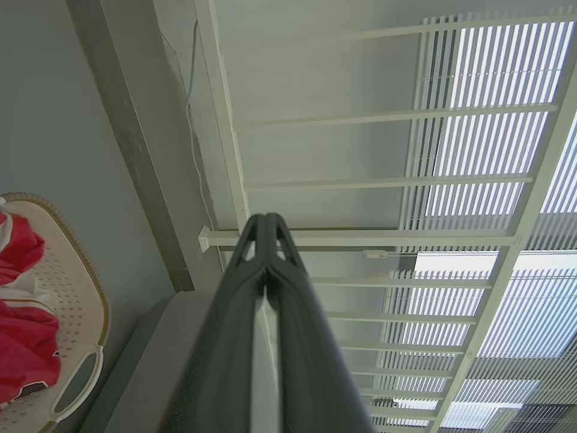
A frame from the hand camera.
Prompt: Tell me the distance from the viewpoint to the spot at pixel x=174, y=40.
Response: 77.8 cm

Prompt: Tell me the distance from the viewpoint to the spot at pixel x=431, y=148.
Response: 83.3 cm

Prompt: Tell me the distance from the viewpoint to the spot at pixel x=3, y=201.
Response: 27.2 cm

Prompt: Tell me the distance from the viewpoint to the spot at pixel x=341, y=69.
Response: 87.8 cm

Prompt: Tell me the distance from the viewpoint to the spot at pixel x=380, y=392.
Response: 140.5 cm

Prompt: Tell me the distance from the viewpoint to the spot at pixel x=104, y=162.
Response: 60.7 cm

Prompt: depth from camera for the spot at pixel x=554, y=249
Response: 108.5 cm

